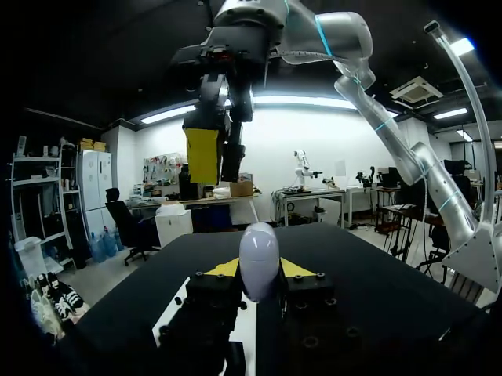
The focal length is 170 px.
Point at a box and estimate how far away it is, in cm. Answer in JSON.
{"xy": [243, 188], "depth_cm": 251.5}
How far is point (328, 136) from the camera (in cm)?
308.4
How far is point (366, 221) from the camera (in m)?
2.947
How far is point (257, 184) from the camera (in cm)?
310.7
